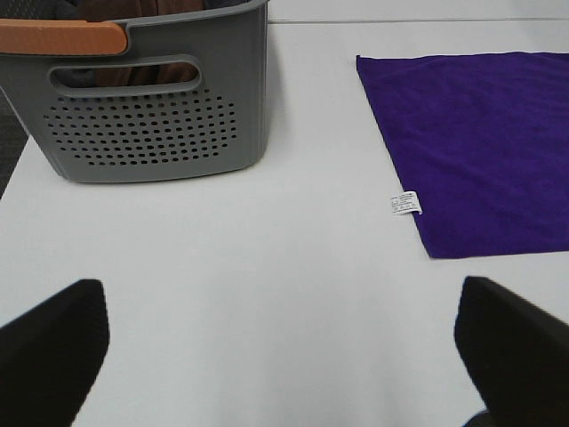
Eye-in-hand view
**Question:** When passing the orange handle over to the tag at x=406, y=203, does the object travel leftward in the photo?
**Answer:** No

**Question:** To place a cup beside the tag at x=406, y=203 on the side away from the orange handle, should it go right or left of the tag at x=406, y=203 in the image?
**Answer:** Right

